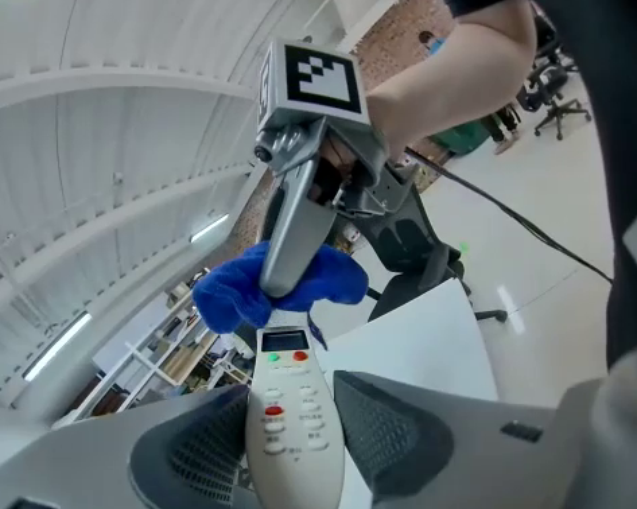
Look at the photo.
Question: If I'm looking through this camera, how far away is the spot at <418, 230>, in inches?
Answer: The spot at <418, 230> lies at roughly 40.0 in from the camera.

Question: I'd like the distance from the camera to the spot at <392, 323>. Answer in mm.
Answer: In this image, the depth of the spot at <392, 323> is roughly 575 mm.

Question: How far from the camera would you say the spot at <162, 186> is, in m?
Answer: The spot at <162, 186> sits 2.232 m from the camera.

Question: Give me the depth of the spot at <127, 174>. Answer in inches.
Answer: The depth of the spot at <127, 174> is 61.1 in.

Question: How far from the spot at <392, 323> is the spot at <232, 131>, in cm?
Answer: A straight line from the spot at <232, 131> to the spot at <392, 323> would be 346.2 cm long.

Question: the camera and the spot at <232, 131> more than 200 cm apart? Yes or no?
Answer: Yes.

